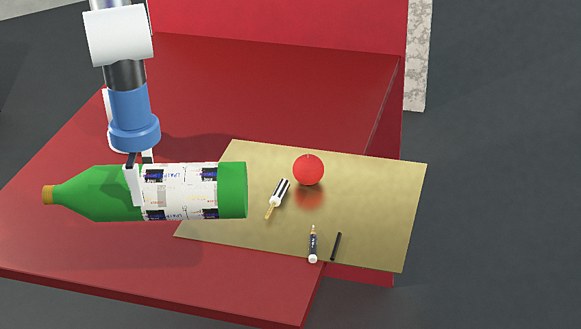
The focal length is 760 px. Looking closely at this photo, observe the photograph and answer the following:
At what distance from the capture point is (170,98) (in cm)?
182.9

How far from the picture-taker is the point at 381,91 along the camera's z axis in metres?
1.817

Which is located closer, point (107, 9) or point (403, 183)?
point (107, 9)

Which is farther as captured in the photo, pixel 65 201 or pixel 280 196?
pixel 280 196

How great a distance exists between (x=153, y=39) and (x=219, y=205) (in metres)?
1.077

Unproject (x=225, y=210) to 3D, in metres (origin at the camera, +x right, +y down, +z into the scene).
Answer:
(-0.097, 0.068, 1.140)

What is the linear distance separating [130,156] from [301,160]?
1.566 feet

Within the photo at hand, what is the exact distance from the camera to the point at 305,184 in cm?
150.9

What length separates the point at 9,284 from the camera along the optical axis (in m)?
2.524

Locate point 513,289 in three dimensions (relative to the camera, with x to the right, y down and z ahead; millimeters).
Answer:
(707, 396, 2414)

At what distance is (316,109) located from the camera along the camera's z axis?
1762 millimetres

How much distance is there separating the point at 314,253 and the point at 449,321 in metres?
1.120

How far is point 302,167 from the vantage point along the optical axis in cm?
148.6

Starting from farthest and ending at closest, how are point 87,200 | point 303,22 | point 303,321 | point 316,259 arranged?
point 303,22
point 316,259
point 303,321
point 87,200

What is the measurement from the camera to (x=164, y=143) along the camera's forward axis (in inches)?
65.72

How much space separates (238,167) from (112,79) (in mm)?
231

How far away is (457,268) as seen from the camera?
250.2cm
